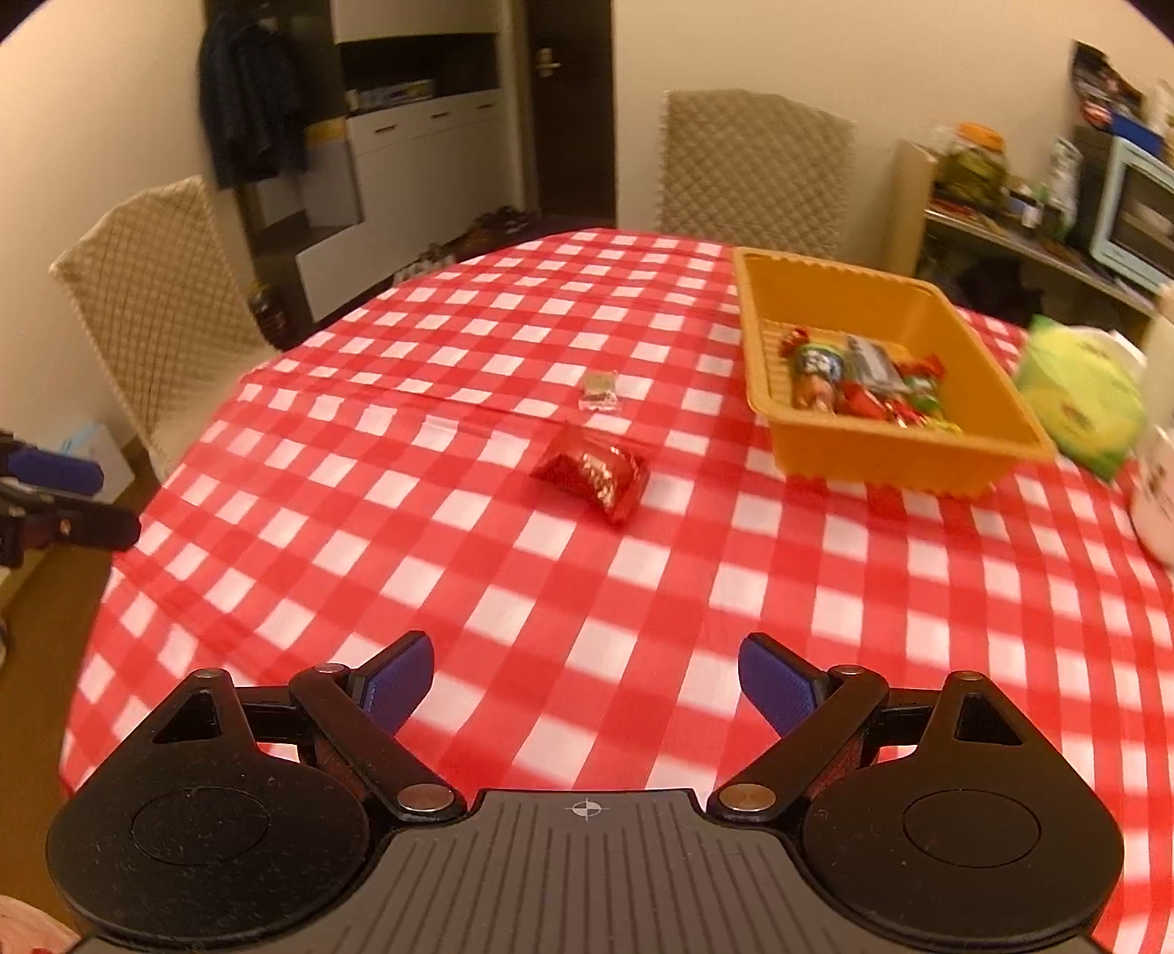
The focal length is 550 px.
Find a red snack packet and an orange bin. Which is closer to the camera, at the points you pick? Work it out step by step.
Red snack packet: pixel (580, 461), depth ≈ 30.7 cm
Orange bin: pixel (833, 299), depth ≈ 45.9 cm
Compare the depths: 30.7 < 45.9
Closer to the camera: red snack packet
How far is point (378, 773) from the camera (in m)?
0.061
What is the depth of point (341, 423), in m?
0.392
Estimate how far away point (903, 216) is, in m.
0.901
